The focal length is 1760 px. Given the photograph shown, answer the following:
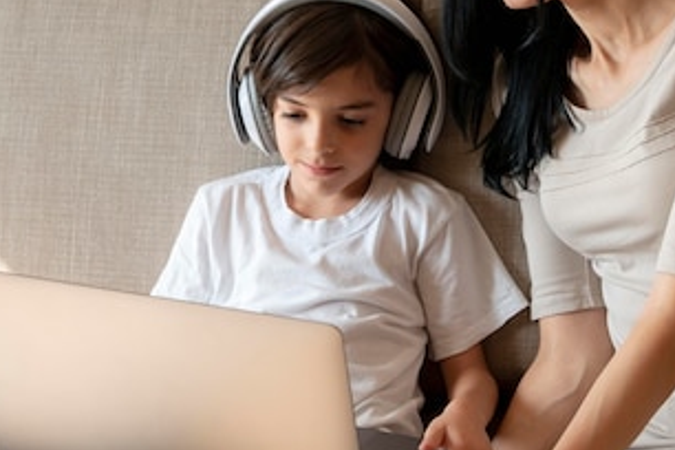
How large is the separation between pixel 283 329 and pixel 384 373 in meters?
0.39

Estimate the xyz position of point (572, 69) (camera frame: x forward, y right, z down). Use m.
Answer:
(1.68, 0.23, -0.15)

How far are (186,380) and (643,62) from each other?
50cm

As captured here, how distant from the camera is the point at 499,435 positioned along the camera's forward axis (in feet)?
5.74

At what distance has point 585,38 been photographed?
1684mm

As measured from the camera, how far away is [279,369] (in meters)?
1.44

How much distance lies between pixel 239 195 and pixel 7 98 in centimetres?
35

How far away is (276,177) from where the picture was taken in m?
1.88

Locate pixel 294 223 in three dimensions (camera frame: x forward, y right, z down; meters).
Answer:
(1.85, -0.04, 0.00)

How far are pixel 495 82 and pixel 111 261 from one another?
1.68ft

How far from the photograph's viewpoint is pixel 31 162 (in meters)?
2.05

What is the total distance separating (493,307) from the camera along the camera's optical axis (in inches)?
72.3

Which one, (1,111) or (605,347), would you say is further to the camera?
(1,111)

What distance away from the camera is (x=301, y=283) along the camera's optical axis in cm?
182

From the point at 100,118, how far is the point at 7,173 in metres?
0.14

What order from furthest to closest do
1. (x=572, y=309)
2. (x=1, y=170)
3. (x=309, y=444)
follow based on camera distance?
(x=1, y=170) → (x=572, y=309) → (x=309, y=444)

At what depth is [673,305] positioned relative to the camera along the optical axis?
4.80ft

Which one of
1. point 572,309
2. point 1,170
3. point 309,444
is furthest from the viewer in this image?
point 1,170

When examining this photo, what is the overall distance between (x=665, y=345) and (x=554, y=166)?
27 cm

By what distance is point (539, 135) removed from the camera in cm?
168

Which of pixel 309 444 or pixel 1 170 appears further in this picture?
pixel 1 170

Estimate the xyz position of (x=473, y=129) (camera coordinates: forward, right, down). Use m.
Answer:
(1.81, 0.14, -0.10)

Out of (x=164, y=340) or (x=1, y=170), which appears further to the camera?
(x=1, y=170)
